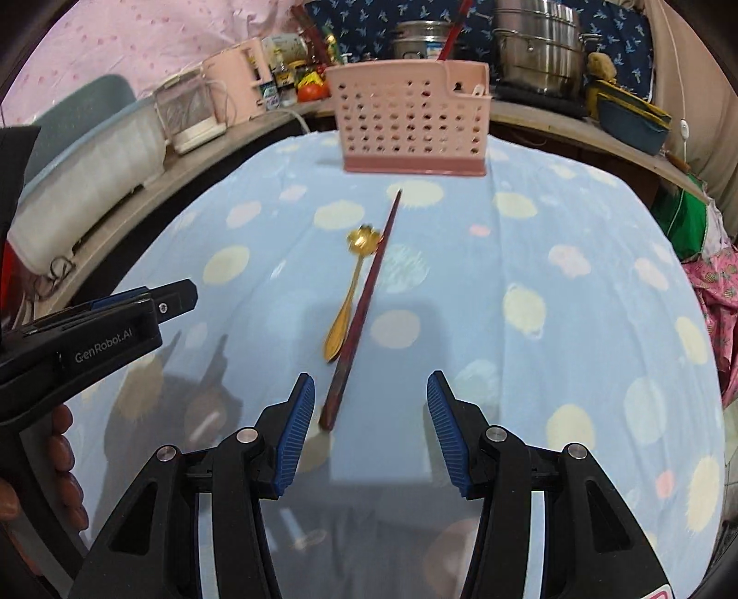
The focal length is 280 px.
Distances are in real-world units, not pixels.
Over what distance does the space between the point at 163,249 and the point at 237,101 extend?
1.851 feet

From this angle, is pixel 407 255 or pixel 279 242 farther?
pixel 279 242

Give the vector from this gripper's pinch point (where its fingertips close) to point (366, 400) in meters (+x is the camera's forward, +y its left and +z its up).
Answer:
(0.024, 0.004, -0.014)

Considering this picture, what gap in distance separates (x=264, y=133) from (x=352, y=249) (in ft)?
1.572

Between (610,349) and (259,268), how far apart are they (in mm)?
286

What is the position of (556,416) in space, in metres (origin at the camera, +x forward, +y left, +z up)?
(0.129, -0.105, -0.060)

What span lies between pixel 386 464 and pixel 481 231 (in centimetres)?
20.3

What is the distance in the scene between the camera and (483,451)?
72mm

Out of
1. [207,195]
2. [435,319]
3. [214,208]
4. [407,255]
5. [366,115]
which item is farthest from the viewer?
[207,195]

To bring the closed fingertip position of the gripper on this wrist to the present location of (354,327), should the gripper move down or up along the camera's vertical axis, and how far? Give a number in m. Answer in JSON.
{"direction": "up", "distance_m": 0.025}

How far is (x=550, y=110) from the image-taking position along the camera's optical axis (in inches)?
20.85

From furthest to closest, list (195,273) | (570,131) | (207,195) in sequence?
1. (570,131)
2. (207,195)
3. (195,273)

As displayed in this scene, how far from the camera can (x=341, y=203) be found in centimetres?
28.3

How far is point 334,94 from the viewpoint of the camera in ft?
0.868

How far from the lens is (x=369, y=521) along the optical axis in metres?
0.111

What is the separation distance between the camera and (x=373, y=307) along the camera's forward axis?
0.637ft

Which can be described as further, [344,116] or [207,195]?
[207,195]

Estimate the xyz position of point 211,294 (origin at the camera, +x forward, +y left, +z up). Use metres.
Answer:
(0.223, 0.140, 0.013)

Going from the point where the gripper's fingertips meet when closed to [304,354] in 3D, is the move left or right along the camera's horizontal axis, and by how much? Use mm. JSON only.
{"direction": "left", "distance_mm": 43}

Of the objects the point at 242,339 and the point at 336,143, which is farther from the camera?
the point at 336,143

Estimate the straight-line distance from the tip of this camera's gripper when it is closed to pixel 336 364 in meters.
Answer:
0.046

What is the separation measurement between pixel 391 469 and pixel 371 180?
298 millimetres

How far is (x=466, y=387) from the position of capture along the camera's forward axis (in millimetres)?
150

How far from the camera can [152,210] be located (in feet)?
1.113

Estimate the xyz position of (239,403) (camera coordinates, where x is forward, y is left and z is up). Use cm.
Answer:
(15.9, 8.2, -5.9)

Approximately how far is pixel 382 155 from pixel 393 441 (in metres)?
0.316

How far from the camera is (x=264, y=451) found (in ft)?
0.239
